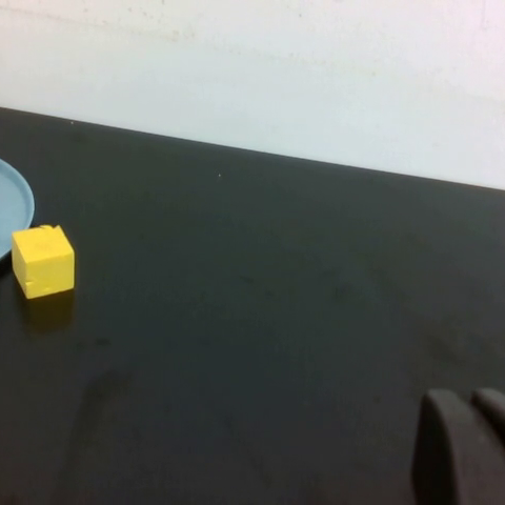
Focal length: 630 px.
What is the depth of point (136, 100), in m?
0.479
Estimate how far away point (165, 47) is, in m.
0.453
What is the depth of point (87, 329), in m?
0.328
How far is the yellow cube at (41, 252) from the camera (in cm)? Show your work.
Actual span ≈ 3.7 cm
Endpoints: (36, 228), (50, 294)
Span in the image = √((50 − 36)² + (294 − 228)²) = 67 px
Depth = focal length × actual span / span in the image = 630 × 3.7 / 67 = 34.8 cm
